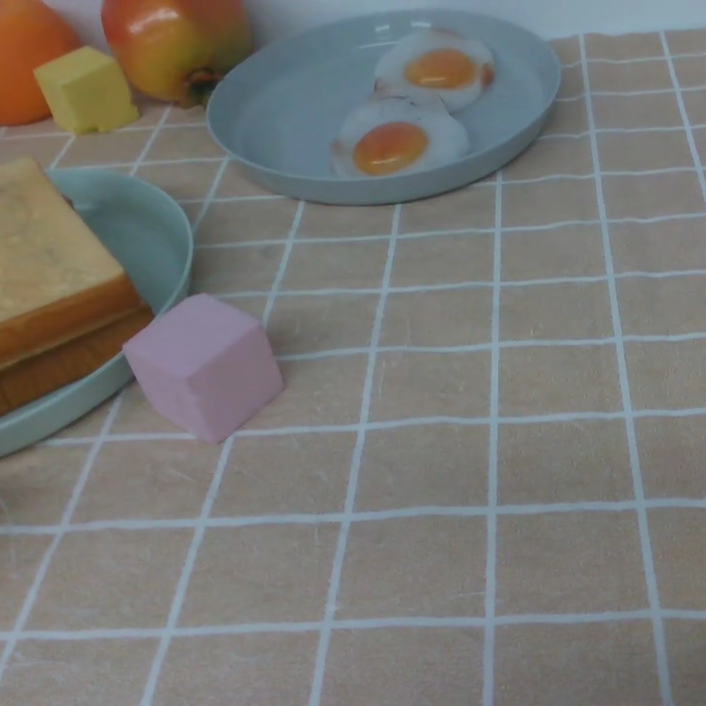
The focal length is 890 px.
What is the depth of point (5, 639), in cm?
27.0
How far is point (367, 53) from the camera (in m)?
0.537
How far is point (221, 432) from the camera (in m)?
0.320
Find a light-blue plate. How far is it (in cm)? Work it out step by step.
Position in the image: (285, 96)
Opposite edges: (217, 142), (560, 73)
Size in the image = sqrt((560 - 217)^2 + (142 - 73)^2) = 350 px
Physical size: about 18.5 cm
Depth = focal length * physical size / size in the image = 890 * 18.5 / 350 = 47.0 cm
